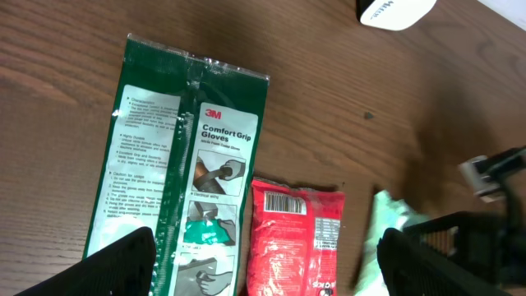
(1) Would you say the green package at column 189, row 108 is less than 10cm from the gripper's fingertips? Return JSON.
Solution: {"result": false}
